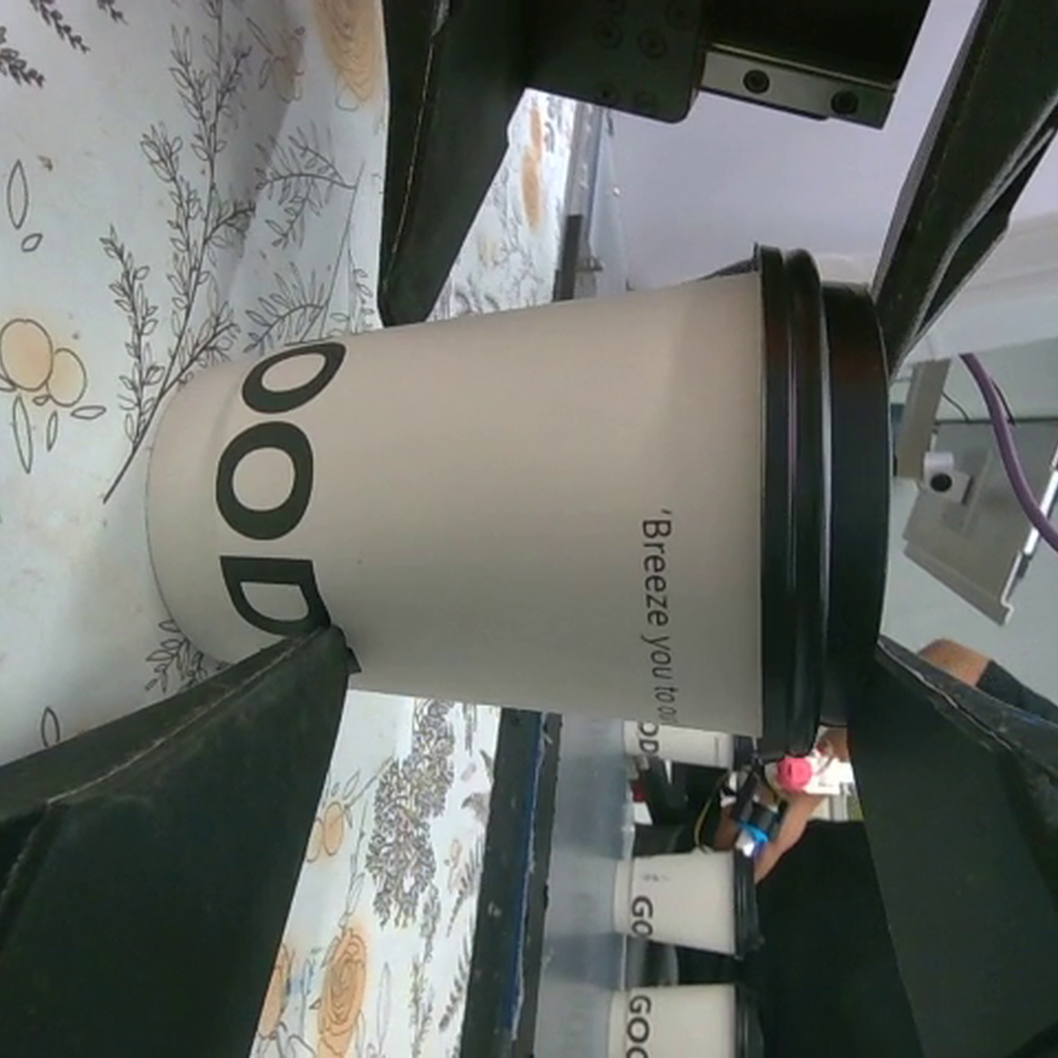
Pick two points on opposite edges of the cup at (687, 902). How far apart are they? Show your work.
Real span ~ 7.6 cm
Opposite edges: (687, 854), (687, 946)
Span in pixels = 946 - 854 = 92 px
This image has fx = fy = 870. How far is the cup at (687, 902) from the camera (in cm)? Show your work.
Distance from the camera = focal length * real span / span in pixels = 870 * 7.6 / 92 = 71.9 cm
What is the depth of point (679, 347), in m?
0.12
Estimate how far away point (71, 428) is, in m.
0.13
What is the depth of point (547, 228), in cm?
47.8
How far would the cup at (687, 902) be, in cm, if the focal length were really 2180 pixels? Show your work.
Distance from the camera = focal length * real span / span in pixels = 2180 * 7.6 / 92 = 180.1 cm
